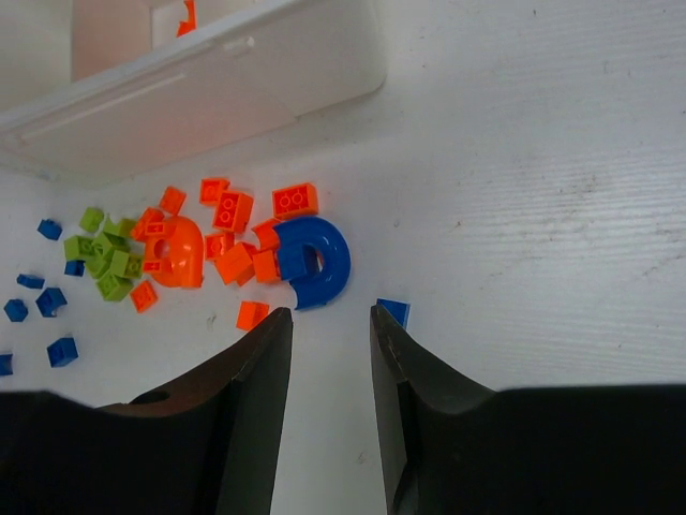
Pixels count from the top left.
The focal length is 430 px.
To tow the small orange brick at [253, 311] over to the lime green brick at [113, 287], which way should the robot drag it, left or right?
=> left
Suppose the small orange brick at [253, 311] is pushed on its left side, camera view. Does it slide toward the lime green brick at [113, 287]?
=> no
